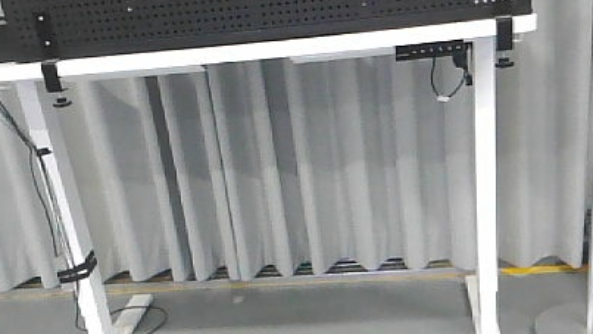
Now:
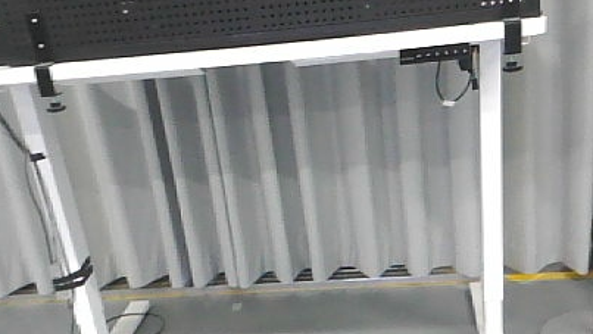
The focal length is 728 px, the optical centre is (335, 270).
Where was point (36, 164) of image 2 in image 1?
[41, 158]
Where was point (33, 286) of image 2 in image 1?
[38, 279]
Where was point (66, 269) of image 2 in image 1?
[71, 262]
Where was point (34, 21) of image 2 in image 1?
[40, 19]
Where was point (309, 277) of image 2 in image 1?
[309, 270]
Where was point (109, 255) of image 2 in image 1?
[112, 249]
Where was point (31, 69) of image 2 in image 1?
[37, 66]
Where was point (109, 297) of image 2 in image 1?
[112, 291]
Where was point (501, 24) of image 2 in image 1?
[493, 21]
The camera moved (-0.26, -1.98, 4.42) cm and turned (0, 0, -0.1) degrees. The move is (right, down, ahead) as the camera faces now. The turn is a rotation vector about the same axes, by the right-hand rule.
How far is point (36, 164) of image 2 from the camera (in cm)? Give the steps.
Match in image 1: (41, 158)
Lens distortion: small
Corrected for the turn = (41, 158) rotated by (0, 0, 0.1) degrees = (41, 157)
Disparity in y = 157 − 164 = -7 px, too small to triangulate
Estimated depth ≈ 171.3 cm
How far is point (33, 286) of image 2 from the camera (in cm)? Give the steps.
Match in image 1: (38, 279)
Lens distortion: small
Corrected for the turn = (38, 279) rotated by (0, 0, 0.1) degrees = (38, 278)
Disparity in y = 278 − 286 = -8 px, too small to triangulate
Estimated depth ≈ 244.5 cm
